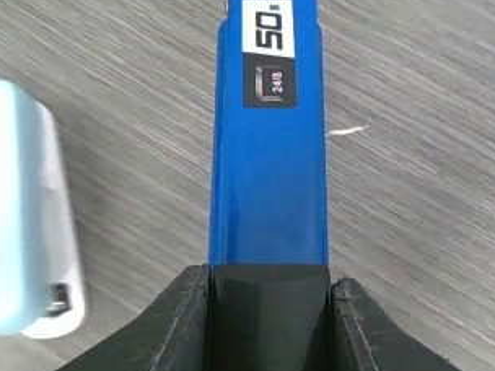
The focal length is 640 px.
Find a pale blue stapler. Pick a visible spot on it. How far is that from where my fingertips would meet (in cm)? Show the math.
Where the fingertips would meet: at (270, 289), depth ≈ 14.9 cm
Pale blue stapler: at (17, 261), depth ≈ 22.7 cm
Ahead = object depth - fingertip depth = 22.7 - 14.9 = 7.8 cm
Right of the fingertips ≈ -9.2 cm
Down from the fingertips ≈ -0.1 cm
Straight-line distance = √(ahead² + right² + down²) = √(7.8² + (-9.2)² + (-0.1)²) = 12.1 cm
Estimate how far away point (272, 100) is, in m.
0.154
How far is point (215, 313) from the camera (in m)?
0.133
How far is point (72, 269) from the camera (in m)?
0.274
